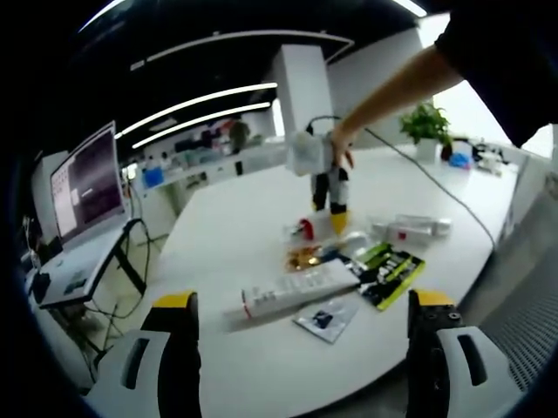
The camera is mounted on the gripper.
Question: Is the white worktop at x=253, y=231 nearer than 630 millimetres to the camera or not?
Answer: Yes.

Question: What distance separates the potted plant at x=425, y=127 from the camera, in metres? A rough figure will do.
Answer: 0.74 metres.

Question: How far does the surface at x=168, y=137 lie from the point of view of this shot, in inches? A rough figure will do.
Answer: 156 inches.

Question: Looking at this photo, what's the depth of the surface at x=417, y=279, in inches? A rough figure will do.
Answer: 9 inches.

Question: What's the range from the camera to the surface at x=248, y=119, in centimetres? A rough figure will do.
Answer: 455 centimetres.

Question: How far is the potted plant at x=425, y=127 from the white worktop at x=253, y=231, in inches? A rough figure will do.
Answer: 39 inches.

